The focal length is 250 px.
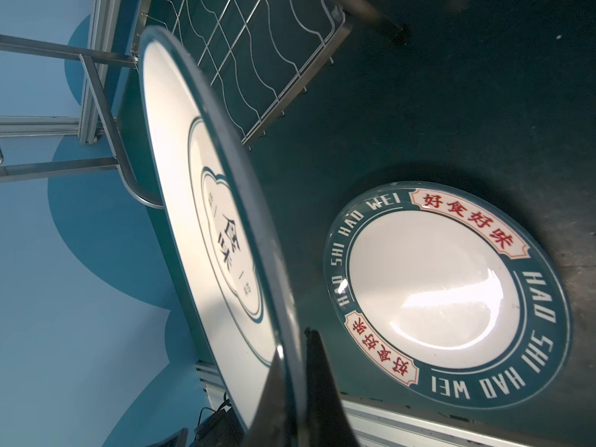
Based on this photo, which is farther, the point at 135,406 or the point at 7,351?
the point at 135,406

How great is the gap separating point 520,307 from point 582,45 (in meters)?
0.170

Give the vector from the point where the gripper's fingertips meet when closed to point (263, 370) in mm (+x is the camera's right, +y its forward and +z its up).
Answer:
(-17, 57, -38)

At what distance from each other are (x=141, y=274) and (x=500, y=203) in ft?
2.678

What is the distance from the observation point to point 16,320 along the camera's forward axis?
1.783 ft

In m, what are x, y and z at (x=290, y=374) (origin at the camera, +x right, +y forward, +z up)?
(-0.002, 0.067, -0.036)

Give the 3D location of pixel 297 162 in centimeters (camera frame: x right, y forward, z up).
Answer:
(-0.1, 31.9, 7.5)

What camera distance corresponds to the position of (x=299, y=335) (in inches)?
2.72

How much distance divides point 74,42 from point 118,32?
0.112m

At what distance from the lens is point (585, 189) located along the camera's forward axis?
0.552 ft

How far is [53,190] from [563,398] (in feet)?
3.175

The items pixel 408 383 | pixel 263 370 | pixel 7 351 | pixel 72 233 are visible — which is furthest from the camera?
pixel 72 233

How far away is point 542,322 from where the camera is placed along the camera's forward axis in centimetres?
19.1

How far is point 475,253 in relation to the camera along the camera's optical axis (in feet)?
0.698

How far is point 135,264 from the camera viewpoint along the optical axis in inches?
28.18

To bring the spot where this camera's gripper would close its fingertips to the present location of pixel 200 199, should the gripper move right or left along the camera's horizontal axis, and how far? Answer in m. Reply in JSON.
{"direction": "left", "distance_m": 0.057}

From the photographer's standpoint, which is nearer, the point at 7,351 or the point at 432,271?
the point at 432,271

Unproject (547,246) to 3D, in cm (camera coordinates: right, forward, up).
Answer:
(18.0, 18.9, -1.5)

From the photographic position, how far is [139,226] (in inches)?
29.33

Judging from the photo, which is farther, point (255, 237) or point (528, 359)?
point (528, 359)

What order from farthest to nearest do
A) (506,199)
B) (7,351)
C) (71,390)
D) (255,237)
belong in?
1. (71,390)
2. (7,351)
3. (506,199)
4. (255,237)

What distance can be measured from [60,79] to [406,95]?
773 millimetres

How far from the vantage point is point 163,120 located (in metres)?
0.139

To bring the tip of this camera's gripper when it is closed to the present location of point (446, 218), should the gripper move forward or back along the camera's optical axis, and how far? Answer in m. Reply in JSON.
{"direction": "forward", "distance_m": 0.117}

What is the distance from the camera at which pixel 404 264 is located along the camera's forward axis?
257mm

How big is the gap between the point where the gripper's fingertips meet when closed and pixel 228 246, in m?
0.069
